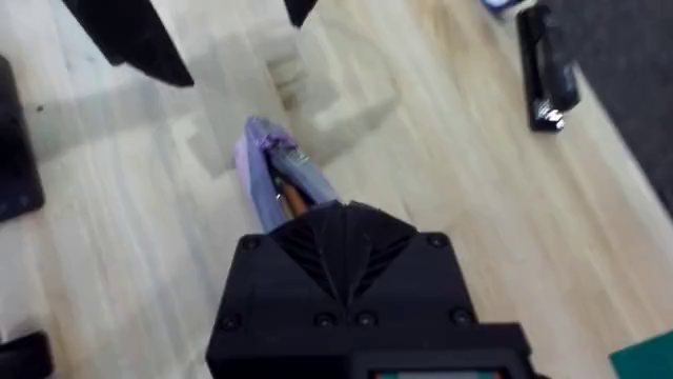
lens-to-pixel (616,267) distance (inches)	18
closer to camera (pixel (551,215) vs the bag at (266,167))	bag at (266,167)
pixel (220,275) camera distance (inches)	17
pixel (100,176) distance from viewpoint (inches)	17
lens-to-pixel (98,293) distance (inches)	16
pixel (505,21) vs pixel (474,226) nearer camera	pixel (474,226)
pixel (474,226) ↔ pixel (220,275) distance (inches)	12
